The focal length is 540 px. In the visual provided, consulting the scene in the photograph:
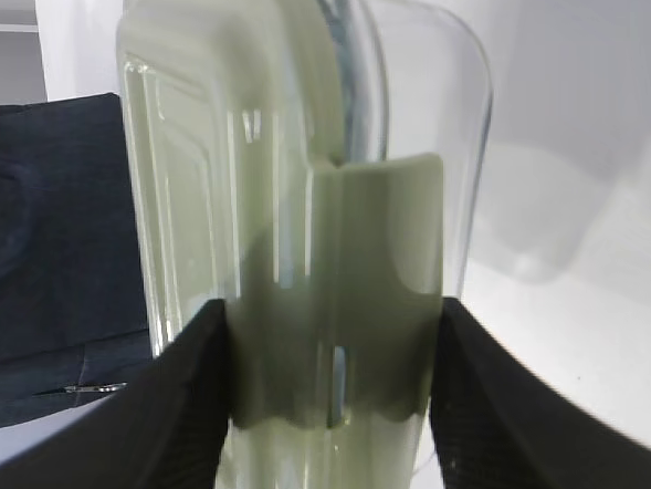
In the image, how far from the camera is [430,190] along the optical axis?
8.5 cm

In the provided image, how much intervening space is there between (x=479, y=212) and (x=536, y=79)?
50 millimetres

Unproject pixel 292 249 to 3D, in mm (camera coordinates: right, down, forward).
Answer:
(-5, 1, 85)

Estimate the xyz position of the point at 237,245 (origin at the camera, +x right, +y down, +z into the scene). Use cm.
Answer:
(-1.5, 0.0, 9.5)

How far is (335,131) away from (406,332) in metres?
0.037

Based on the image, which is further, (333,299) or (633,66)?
(633,66)

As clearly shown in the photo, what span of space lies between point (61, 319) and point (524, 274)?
1.036 feet

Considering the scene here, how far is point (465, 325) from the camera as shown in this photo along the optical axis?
10.2 centimetres

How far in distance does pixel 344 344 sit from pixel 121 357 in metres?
0.360

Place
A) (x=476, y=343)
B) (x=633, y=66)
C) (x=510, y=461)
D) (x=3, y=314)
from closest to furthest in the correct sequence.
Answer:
(x=510, y=461)
(x=476, y=343)
(x=633, y=66)
(x=3, y=314)

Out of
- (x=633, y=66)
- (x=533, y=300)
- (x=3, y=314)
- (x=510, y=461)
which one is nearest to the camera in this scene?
(x=510, y=461)

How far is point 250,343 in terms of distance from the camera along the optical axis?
10.1 cm

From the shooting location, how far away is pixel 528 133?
0.167m

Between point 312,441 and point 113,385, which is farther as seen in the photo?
point 113,385

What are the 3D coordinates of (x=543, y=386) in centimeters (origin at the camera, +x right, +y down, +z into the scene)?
(3.3, 2.1, 8.3)

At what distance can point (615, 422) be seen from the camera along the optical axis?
0.532ft

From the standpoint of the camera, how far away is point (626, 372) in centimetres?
15.7

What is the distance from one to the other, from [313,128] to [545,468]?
0.170 ft

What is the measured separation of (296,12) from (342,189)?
0.089 feet

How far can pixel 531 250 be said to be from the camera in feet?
0.574

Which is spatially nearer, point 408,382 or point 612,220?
point 408,382

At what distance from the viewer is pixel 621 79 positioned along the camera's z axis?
14.1 cm

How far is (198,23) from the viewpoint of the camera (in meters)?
0.095
